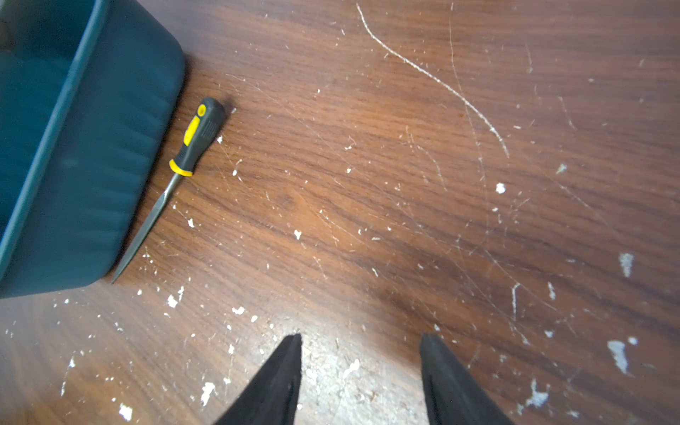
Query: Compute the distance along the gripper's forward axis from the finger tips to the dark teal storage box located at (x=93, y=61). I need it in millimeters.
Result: About 120 millimeters.
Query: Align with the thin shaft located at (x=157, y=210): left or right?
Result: Left.
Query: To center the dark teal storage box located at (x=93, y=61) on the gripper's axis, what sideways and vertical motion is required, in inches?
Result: Left by 6.9 inches / up by 4.0 inches.
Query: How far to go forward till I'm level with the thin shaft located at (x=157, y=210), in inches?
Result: About 4.9 inches.
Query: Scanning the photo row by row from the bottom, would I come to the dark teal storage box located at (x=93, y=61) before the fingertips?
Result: No.
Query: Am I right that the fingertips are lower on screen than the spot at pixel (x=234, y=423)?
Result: No.
